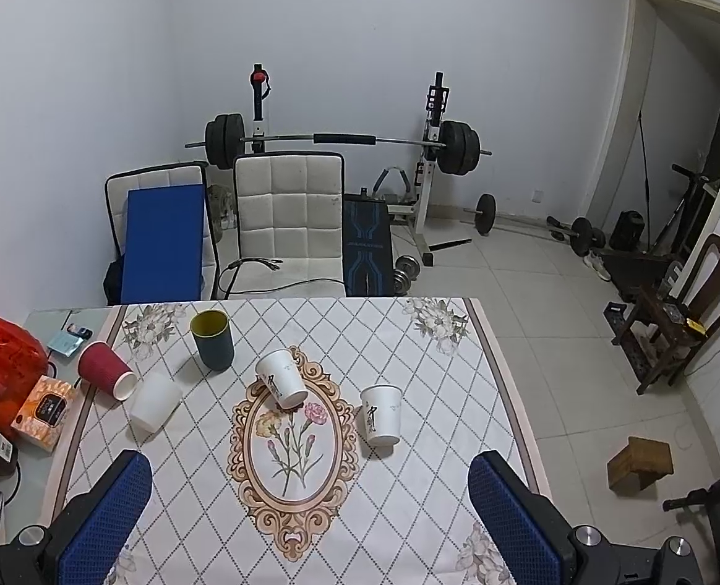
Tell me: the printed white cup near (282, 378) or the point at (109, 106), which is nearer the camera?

the printed white cup near (282, 378)

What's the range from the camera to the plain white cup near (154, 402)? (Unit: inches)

22.4 inches

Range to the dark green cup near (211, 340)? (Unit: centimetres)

64.3 centimetres

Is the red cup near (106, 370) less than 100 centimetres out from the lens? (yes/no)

yes

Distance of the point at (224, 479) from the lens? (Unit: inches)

21.1 inches

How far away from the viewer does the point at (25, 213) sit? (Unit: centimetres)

72.2 centimetres

